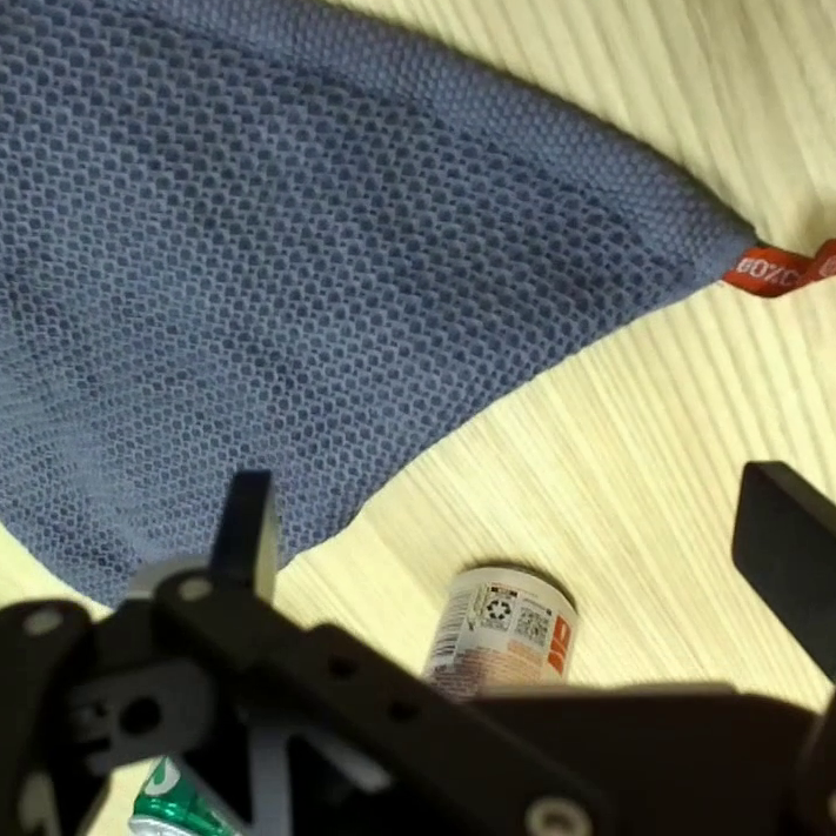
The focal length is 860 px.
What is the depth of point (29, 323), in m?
0.296
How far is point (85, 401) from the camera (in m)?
0.323
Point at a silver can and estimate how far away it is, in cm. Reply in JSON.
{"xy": [501, 626], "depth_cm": 33.9}
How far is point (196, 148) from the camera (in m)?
0.242
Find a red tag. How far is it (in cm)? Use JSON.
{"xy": [802, 268], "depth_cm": 22.9}
